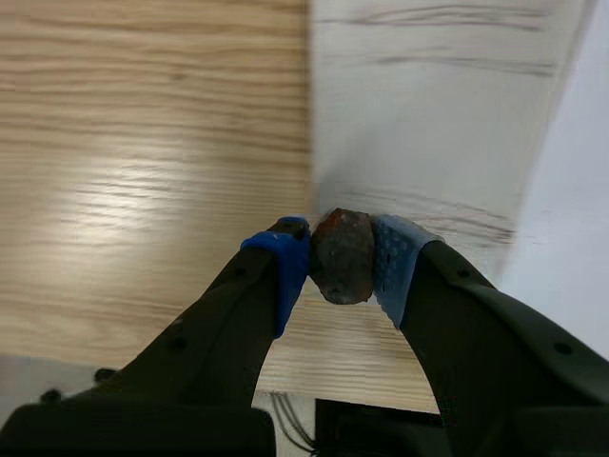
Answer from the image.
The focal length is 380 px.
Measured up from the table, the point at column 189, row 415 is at 8.8 cm.
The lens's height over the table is 11.5 cm.
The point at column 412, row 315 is 3.0 cm above the table.
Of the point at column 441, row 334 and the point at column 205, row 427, the point at column 441, row 334 is lower.
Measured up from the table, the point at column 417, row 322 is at 3.2 cm.
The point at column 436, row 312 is 3.8 cm above the table.
